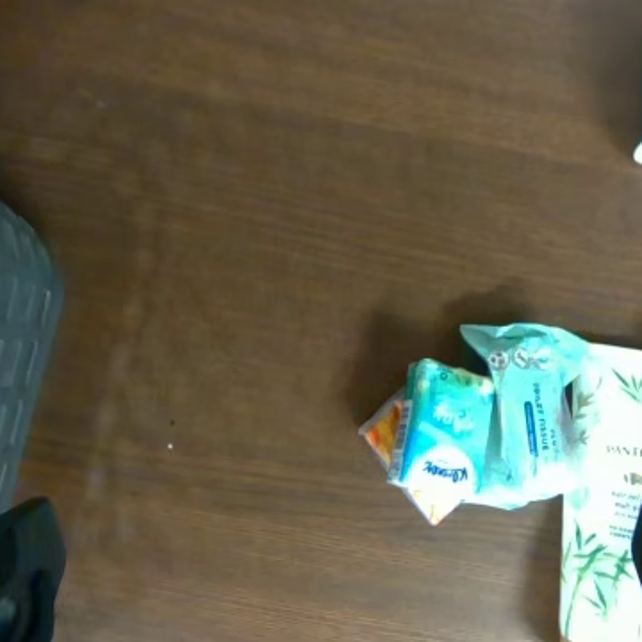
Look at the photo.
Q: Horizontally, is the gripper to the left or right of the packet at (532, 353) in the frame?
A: left
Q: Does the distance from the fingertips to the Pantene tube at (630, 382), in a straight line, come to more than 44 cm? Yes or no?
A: no
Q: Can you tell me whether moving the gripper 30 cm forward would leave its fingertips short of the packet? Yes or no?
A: no
